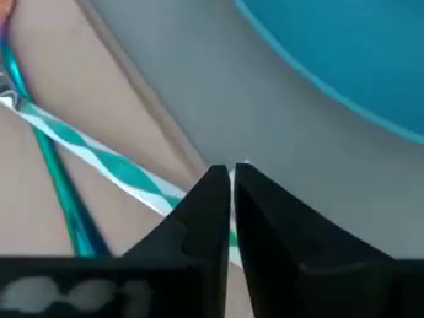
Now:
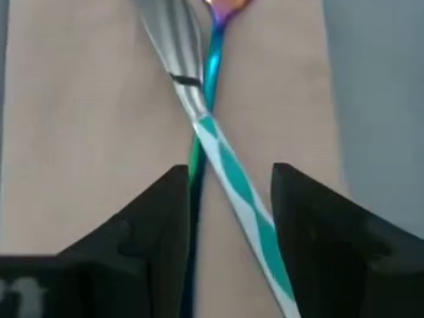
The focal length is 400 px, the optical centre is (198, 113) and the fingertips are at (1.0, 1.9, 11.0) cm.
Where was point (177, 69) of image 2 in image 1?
out of view
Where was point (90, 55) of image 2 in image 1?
out of view
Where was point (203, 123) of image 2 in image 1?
[27, 112]
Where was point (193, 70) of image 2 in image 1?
[3, 80]
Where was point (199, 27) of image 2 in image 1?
out of view
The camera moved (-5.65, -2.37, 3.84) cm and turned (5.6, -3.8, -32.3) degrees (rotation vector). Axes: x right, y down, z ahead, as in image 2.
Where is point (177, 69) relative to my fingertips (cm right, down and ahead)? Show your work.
In image 1: out of view, so can't triangulate
Depth: about 13.9 cm
Right of the camera = (x - centre x) * depth / focal length = (177 - 198) * 13.9 / 400 = -0.7 cm
Down from the camera = (y - centre y) * depth / focal length = (69 - 113) * 13.9 / 400 = -1.5 cm
Offset = (right, down, depth) - fingertips = (-0.7, -1.5, 13.9) - (1.0, 1.9, 11.0) = (-1.7, -3.4, 2.9) cm
Between the fingers? no
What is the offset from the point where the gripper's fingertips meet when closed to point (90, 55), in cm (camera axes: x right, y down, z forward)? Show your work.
In image 1: out of view, so can't triangulate
Depth: about 15.2 cm
Right of the camera = (x - centre x) * depth / focal length = (90 - 198) * 15.2 / 400 = -4.1 cm
Down from the camera = (y - centre y) * depth / focal length = (55 - 113) * 15.2 / 400 = -2.2 cm
Offset = (right, down, depth) - fingertips = (-4.1, -2.2, 15.2) - (1.0, 1.9, 11.0) = (-5.1, -4.1, 4.2) cm
Between the fingers? no
